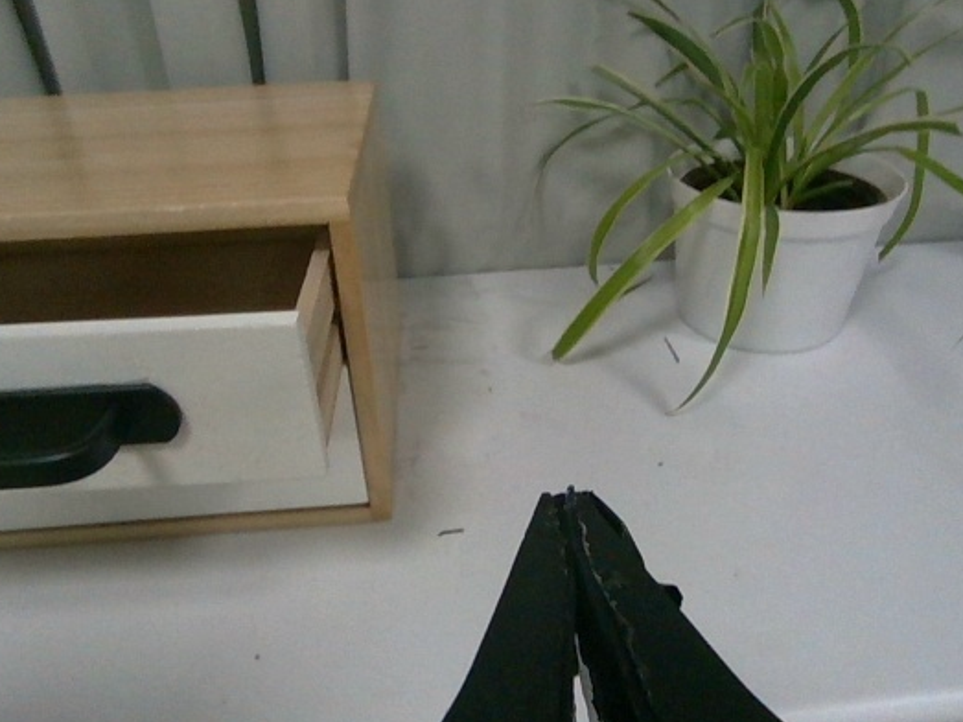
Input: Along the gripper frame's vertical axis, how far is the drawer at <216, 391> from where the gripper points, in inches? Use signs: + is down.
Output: 3.6
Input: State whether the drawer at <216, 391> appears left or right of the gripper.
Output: left
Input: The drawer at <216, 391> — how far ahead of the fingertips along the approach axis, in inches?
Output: 6.5
